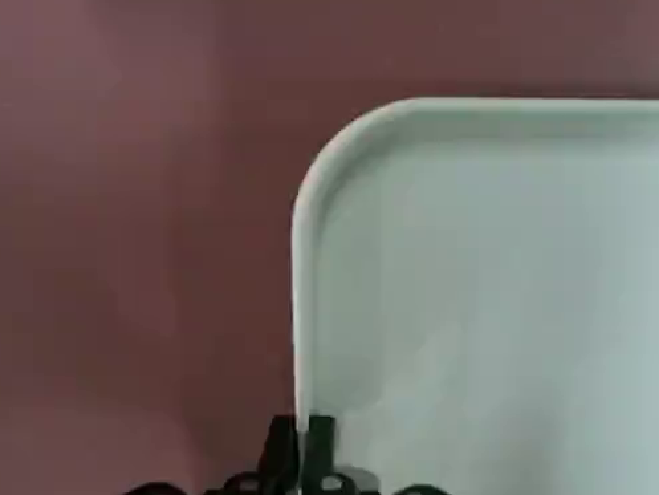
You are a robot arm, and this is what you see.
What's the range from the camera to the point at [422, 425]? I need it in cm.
The point at [422, 425] sits 16.5cm from the camera.

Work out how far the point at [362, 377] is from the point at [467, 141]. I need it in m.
The distance separating the point at [362, 377] and the point at [467, 141] is roughly 0.078m.

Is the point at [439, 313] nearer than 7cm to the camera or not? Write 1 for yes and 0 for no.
0

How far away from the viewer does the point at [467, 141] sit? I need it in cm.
Measured from the camera, the point at [467, 141] is 15.0cm away.

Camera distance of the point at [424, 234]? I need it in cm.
The depth of the point at [424, 234] is 15.3cm.

